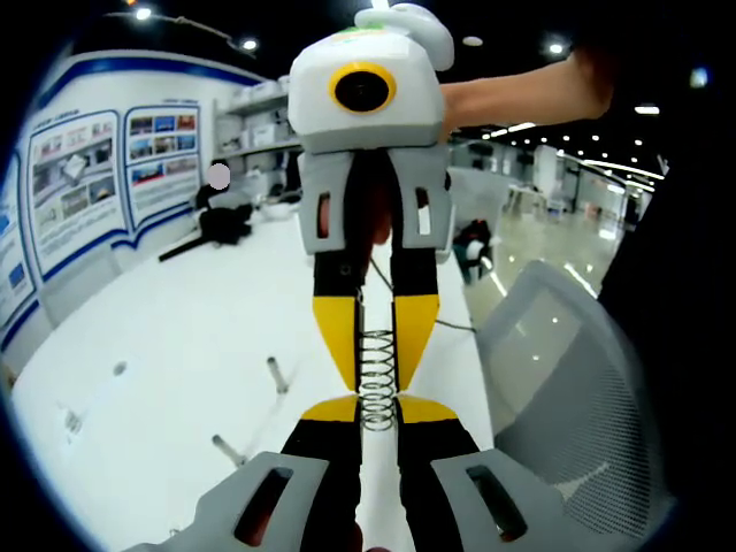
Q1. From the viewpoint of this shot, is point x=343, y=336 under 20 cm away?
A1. yes

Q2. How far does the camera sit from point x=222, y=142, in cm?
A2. approx. 211.6 cm

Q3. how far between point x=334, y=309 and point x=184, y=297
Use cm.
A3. approx. 56.2 cm

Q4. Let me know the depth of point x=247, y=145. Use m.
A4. approx. 2.134 m

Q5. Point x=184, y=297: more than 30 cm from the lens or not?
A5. yes

